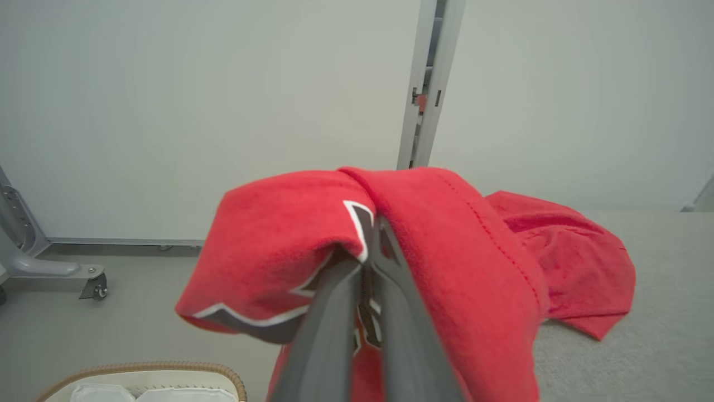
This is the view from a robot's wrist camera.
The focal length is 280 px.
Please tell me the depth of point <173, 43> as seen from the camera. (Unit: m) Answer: Its depth is about 0.516 m.
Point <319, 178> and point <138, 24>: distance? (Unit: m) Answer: Straight line: 0.661 m.
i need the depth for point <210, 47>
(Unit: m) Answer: About 0.527 m from the camera.
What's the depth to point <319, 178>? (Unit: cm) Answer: 10.8 cm, roughly.
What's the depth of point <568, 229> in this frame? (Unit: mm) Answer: Point <568, 229> sits about 294 mm away.
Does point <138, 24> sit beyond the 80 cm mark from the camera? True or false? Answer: false
